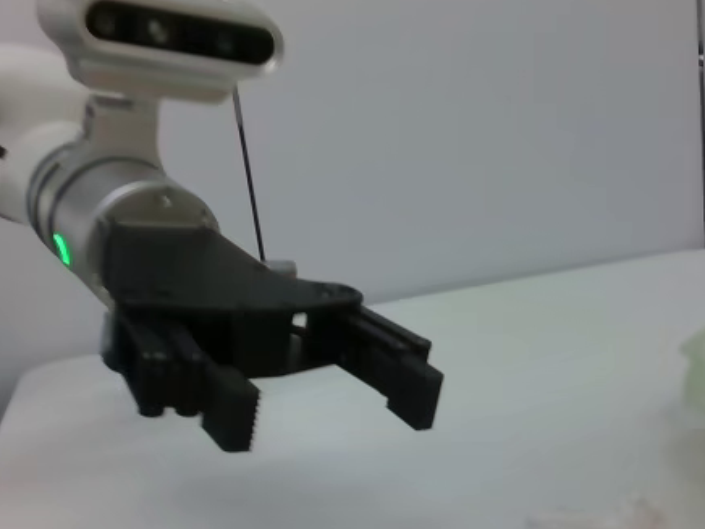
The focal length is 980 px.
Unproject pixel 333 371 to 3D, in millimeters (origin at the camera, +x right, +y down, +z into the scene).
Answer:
(-13, 73, 667)

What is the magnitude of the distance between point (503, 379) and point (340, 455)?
13.3 cm

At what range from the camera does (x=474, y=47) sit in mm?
819

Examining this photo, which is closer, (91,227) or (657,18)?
(91,227)

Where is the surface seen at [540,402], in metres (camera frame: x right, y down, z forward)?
(0.111, 0.081, 0.569)

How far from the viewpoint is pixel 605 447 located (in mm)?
499

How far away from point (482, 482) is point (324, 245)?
0.388 m

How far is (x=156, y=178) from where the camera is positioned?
0.387m

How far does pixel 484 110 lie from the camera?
0.831m

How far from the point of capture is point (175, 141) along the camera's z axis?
80.1 cm

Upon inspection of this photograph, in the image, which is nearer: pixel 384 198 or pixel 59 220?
pixel 59 220

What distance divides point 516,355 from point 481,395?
7.5cm

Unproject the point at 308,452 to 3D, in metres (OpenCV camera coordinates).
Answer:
(-0.025, 0.104, 0.543)

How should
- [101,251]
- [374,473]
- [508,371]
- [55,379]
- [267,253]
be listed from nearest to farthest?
[101,251]
[374,473]
[508,371]
[55,379]
[267,253]

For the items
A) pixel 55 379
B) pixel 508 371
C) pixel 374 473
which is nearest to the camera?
pixel 374 473

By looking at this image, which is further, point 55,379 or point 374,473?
point 55,379

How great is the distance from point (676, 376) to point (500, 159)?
0.312 m

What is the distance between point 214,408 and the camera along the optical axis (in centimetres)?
29.6

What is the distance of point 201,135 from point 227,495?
0.379 metres

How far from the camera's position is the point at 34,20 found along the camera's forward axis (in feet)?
2.504

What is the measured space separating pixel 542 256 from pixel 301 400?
12.99 inches

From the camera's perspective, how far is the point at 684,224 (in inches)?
34.74

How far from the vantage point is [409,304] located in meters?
0.802
